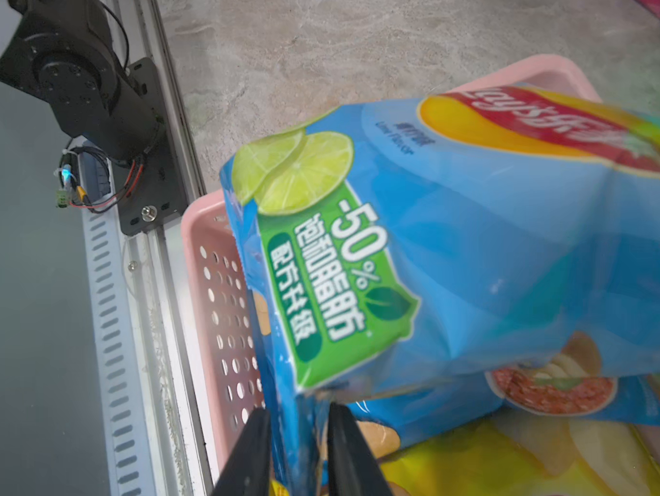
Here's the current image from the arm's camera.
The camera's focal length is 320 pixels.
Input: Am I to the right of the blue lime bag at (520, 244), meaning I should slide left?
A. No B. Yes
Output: A. No
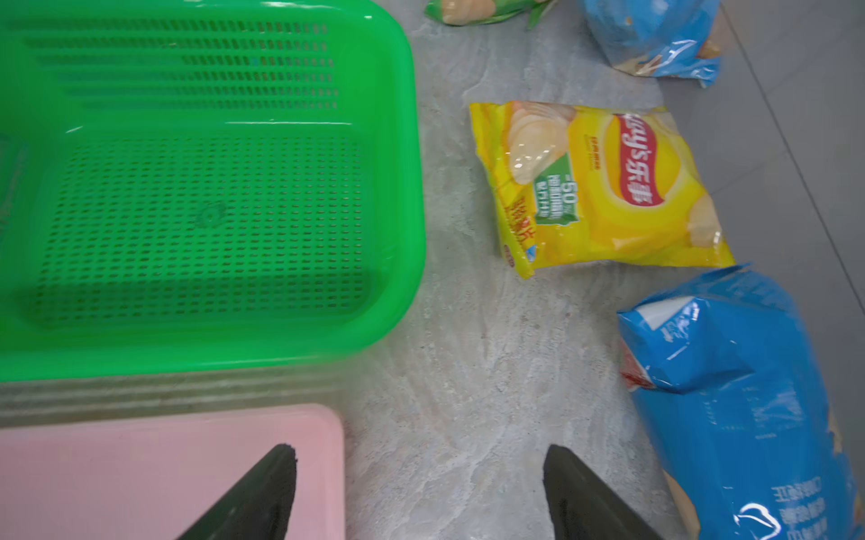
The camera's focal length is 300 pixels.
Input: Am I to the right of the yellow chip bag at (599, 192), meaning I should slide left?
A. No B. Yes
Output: A. No
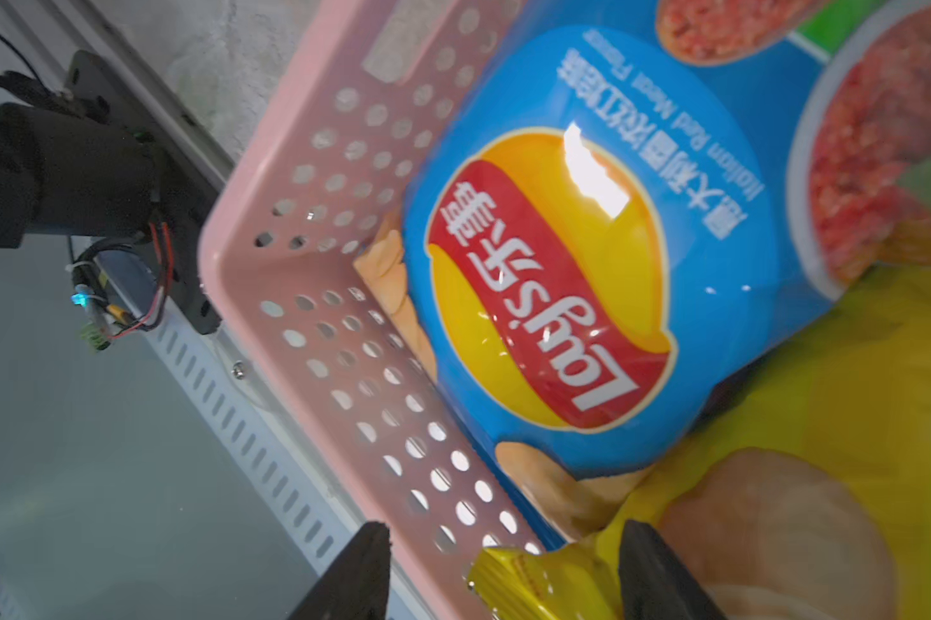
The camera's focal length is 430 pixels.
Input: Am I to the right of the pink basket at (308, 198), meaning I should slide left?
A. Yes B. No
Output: A. Yes
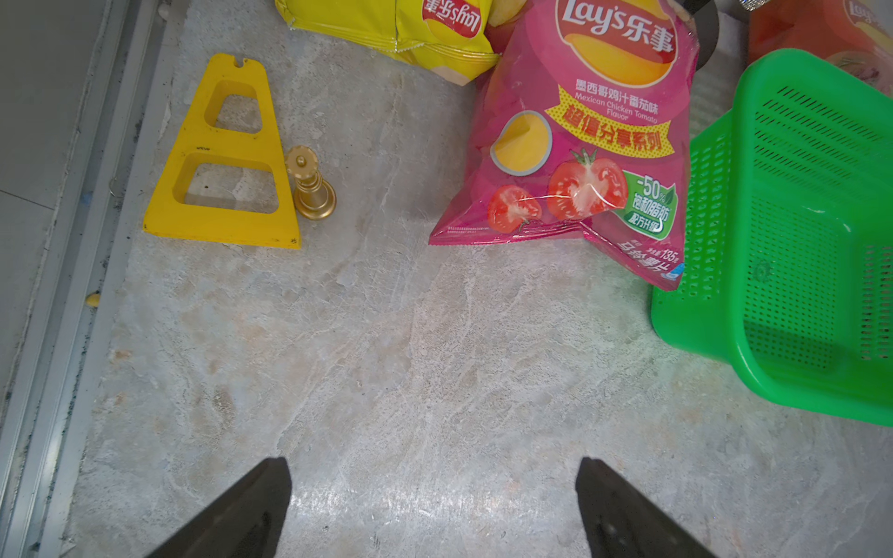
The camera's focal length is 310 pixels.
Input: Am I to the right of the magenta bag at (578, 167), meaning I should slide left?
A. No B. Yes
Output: A. No
